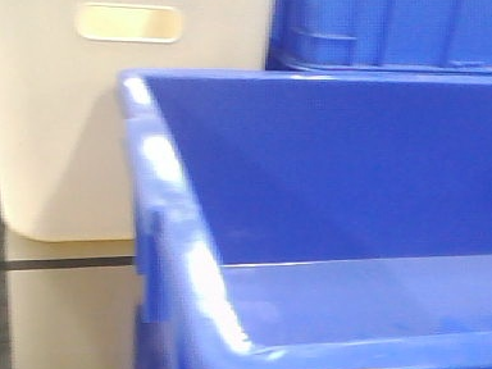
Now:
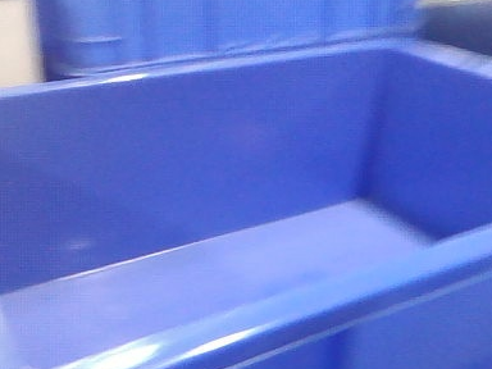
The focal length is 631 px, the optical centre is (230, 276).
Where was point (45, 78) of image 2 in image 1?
[268, 68]
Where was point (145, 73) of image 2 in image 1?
[376, 77]
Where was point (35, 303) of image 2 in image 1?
hidden
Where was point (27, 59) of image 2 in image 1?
[258, 46]
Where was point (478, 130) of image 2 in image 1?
out of view
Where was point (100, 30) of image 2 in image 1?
[335, 27]
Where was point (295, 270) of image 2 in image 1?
[481, 312]
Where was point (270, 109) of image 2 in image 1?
out of view
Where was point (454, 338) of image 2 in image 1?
out of view
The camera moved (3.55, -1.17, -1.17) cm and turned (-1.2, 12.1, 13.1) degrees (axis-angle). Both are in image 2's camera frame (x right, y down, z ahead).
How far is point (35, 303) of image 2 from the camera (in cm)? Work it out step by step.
In image 1: hidden, so can't triangulate
Depth ≈ 53.3 cm
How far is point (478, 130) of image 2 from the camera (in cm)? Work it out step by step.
In image 1: out of view, so can't triangulate
Depth ≈ 56.1 cm
